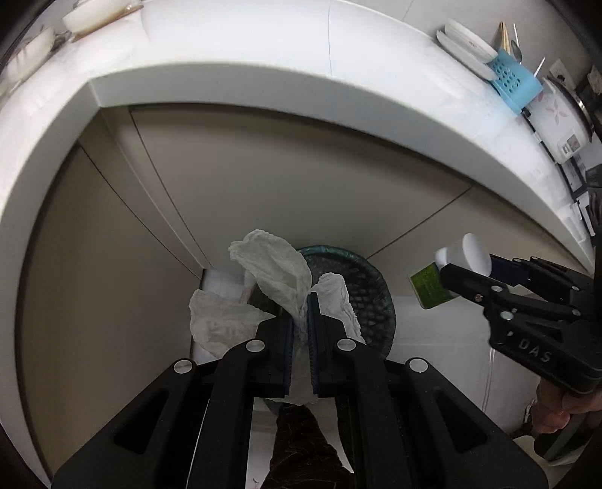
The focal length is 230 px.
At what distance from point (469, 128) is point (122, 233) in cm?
40.7

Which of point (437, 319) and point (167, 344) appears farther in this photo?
point (437, 319)

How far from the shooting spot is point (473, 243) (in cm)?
12.6

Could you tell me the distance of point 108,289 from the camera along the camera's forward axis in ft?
0.765

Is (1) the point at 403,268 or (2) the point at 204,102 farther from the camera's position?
(1) the point at 403,268

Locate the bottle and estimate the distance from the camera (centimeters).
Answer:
(432,283), 14.4 centimeters

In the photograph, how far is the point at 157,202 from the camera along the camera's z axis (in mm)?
300

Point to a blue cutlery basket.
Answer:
(513, 81)

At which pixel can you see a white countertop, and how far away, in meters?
(245, 52), 0.098 meters

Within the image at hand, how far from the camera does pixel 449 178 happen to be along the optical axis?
0.197 metres

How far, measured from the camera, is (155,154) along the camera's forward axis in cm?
20.4

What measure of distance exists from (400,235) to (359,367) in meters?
0.299

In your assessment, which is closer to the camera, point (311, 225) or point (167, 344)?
point (311, 225)

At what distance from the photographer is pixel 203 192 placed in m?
0.271

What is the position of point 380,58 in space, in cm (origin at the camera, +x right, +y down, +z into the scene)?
(6.3, -14.5, 12.5)

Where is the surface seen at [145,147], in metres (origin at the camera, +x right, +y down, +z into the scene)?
(-0.166, -0.109, 0.192)

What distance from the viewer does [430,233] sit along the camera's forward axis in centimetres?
30.3

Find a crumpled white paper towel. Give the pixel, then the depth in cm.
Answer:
[271,271], 10.0 cm

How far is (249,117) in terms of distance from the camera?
6.44 inches

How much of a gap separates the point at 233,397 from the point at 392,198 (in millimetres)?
252

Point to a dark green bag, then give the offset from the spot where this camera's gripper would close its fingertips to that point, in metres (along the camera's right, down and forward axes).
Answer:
(372,285), offset (0.134, 0.034, 0.277)

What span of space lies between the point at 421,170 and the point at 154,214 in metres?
0.389
